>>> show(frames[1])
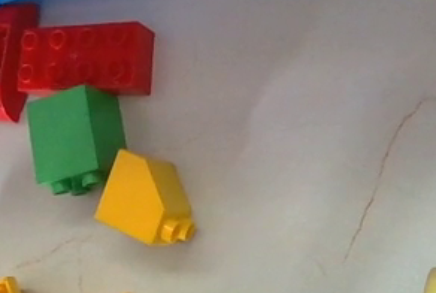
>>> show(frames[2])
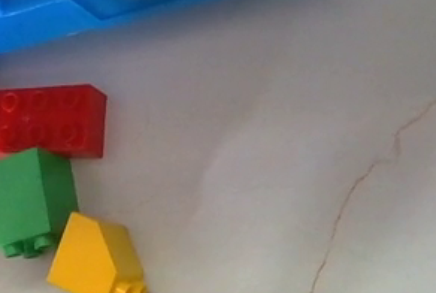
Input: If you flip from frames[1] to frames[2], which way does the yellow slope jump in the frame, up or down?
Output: down
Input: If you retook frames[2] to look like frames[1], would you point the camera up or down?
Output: down
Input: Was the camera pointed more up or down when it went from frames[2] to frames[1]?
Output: down
